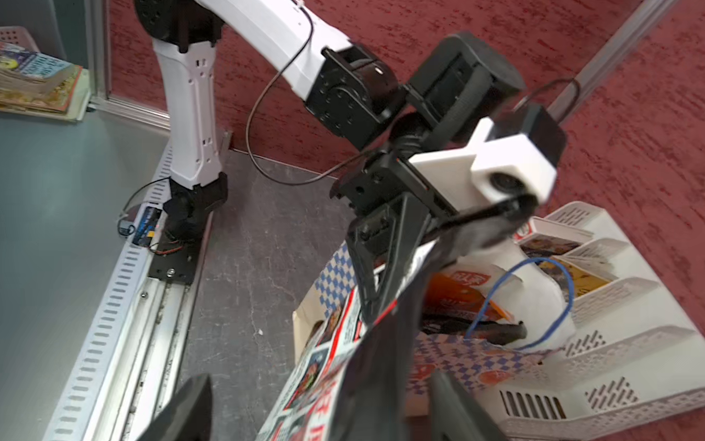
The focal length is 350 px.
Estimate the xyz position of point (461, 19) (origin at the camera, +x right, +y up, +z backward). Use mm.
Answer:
(218, 381, -717)

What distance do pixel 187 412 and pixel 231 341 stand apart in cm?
51.3

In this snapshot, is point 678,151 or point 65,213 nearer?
point 65,213

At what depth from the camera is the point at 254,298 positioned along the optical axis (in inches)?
24.13

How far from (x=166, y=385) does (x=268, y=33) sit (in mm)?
451

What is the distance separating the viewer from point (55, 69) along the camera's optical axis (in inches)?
25.98

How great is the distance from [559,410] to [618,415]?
0.519 ft

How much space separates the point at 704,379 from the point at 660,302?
11.1 cm

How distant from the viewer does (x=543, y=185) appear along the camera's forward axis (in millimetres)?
193

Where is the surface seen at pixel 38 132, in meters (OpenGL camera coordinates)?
(-0.603, 0.156, -0.606)

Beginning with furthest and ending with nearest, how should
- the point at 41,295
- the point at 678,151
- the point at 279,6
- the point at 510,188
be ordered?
the point at 678,151 → the point at 41,295 → the point at 279,6 → the point at 510,188

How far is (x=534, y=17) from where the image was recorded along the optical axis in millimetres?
733

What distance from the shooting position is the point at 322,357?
25.5cm

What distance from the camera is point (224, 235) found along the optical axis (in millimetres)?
661

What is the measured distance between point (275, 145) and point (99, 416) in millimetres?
627

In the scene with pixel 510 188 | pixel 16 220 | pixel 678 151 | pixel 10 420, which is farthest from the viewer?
pixel 678 151

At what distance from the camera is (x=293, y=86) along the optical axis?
0.325 meters

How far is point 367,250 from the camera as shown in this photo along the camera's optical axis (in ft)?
0.854

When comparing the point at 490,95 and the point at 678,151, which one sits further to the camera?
the point at 678,151

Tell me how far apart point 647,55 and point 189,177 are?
2.943 feet

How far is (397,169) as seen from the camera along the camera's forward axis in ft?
0.789

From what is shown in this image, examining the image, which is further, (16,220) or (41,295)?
(16,220)

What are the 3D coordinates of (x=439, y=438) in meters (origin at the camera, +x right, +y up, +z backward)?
(0.022, -0.052, -0.098)
